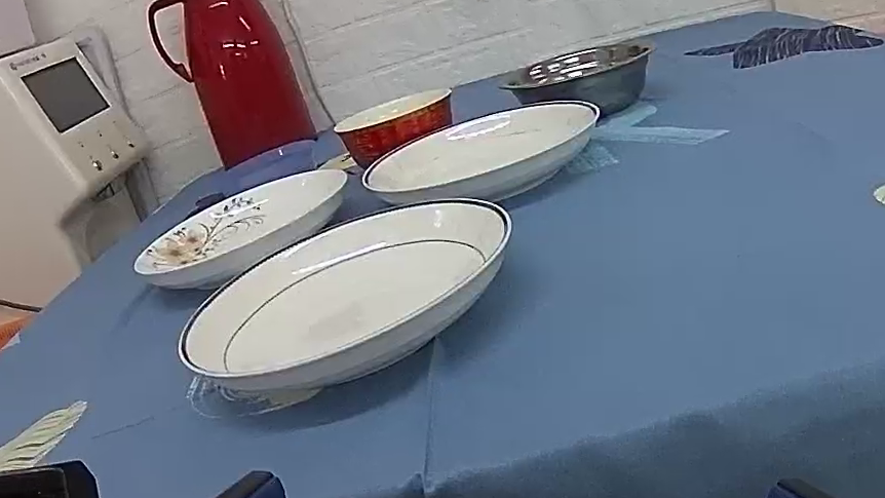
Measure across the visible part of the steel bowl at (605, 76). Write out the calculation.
Physical size ≈ 11.4 cm
Opposite edges: (514, 94), (645, 74)
Apparent size = √((645 - 514)² + (94 - 74)²) = 133 px
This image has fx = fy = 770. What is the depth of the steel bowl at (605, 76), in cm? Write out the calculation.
Depth = focal length · physical size / apparent size = 770 · 11.4 / 133 = 66.0 cm
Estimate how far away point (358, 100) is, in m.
1.064
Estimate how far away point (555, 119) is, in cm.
59.4
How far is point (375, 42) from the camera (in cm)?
103.3
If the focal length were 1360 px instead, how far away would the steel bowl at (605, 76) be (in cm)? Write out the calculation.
Depth = focal length · physical size / apparent size = 1360 · 11.4 / 133 = 116.6 cm
